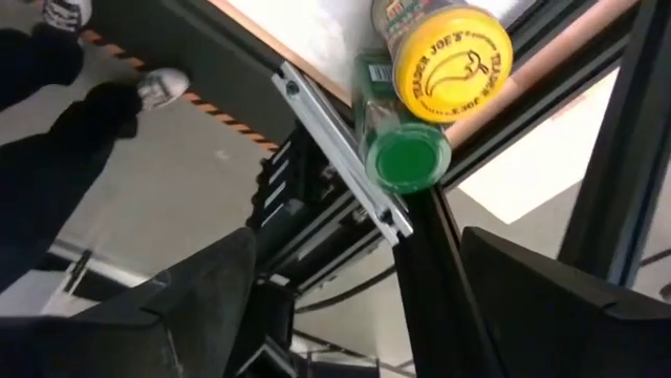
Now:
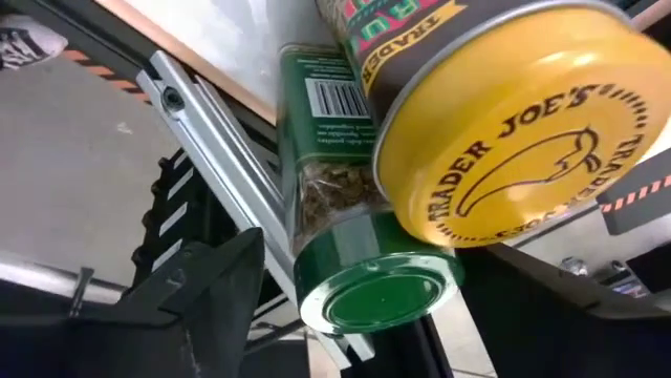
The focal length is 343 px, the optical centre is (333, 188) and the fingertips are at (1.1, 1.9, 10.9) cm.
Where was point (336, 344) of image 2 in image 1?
[389, 229]
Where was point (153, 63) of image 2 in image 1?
[281, 68]
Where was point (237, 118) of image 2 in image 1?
[328, 100]
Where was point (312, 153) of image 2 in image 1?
[371, 99]
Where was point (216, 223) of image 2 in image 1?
[308, 187]
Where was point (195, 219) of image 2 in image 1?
[292, 190]
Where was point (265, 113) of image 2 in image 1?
[344, 98]
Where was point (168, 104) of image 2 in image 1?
[289, 91]
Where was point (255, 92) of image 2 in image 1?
[338, 83]
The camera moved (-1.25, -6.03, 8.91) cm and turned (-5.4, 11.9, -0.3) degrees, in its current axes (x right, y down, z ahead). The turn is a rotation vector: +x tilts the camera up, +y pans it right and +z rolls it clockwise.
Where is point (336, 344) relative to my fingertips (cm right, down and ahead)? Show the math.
In image 1: (389, 229)
Lens distortion: small
Corrected for the turn = (389, 229) rotated by (5.4, -11.9, 0.3) degrees = (317, 196)
Shift in y = 196 - 344 = -148 px
Pixels from centre = 196 - 188 = 8 px
Depth = (focal length * move down - pixels from centre * move ahead) / shift = (343 * (-6.03) - 8 * 8.91) / (-148) = (-2068.29 - 71.28) / (-148) = -2139.57 / (-148) = 14.5 cm
Right of the camera = (x - centre x) * depth / focal length = (336 - 333) * 14.5 / 343 = 0.1 cm
Down from the camera = (y - centre y) * depth / focal length = (344 - 188) * 14.5 / 343 = 6.6 cm
From the fingertips = (right, down, depth) - fingertips = (0.1, 6.6, 14.5) - (1.1, 1.9, 10.9) = (-1.0, 4.7, 3.6) cm
If I closed now, would that point be between the fingertips? no
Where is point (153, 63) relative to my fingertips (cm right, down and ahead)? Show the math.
In image 1: (281, 68)
Lens distortion: small
Corrected for the turn = (281, 68) rotated by (5.4, -11.9, 0.3) degrees = (202, 22)
Shift in x = 202 - 153 = 49 px
Pixels from centre = 202 - 333 = -131 px
Depth = (focal length * move right - pixels from centre * move ahead) / shift = (343 * (-1.25) - (-131) * 8.91) / 49 = (-428.75 - (-1167.21)) / 49 = 738.46 / 49 = 15.1 cm
Right of the camera = (x - centre x) * depth / focal length = (153 - 333) * 15.1 / 343 = -7.9 cm
Down from the camera = (y - centre y) * depth / focal length = (63 - 188) * 15.1 / 343 = -5.5 cm
From the fingertips = (right, down, depth) - fingertips = (-7.9, -5.5, 15.1) - (1.1, 1.9, 10.9) = (-9.0, -7.4, 4.2) cm
If I closed now, would that point be between the fingertips? no
